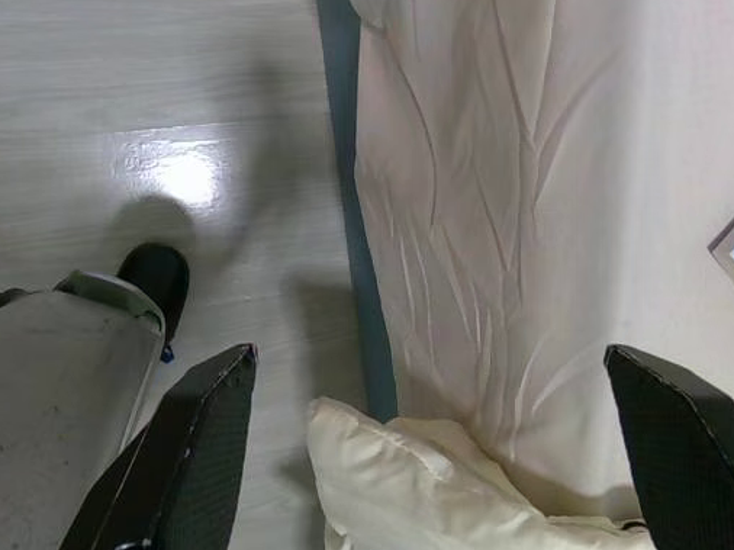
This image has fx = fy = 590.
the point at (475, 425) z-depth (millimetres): 346
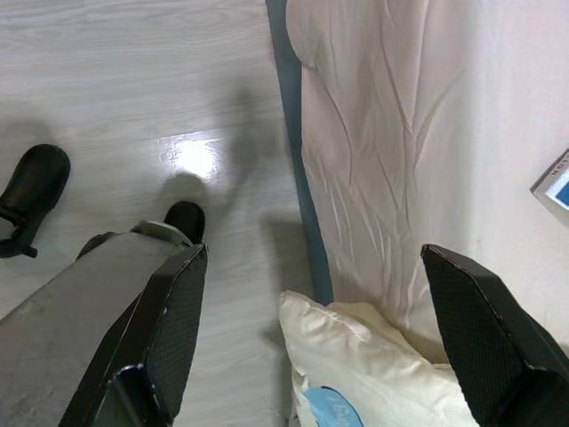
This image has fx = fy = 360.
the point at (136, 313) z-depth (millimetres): 75
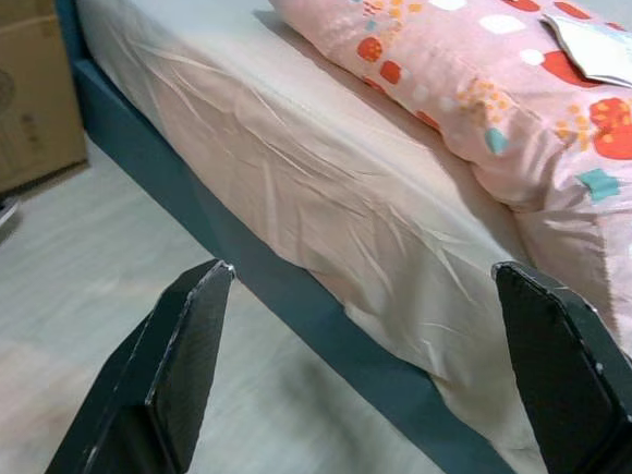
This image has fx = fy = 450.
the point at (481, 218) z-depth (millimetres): 482
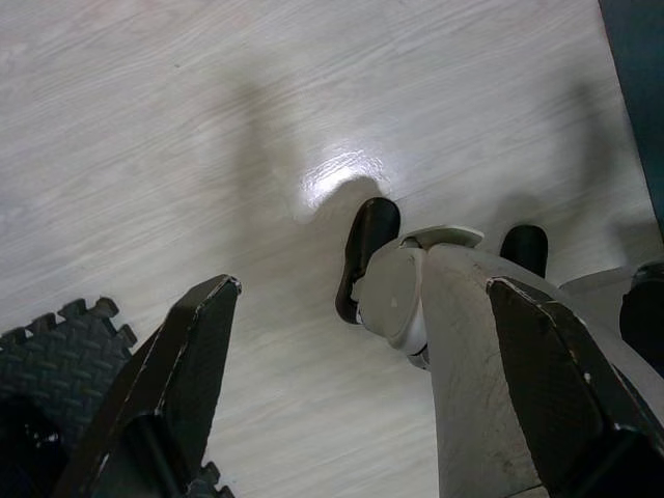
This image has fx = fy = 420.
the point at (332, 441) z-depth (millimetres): 709
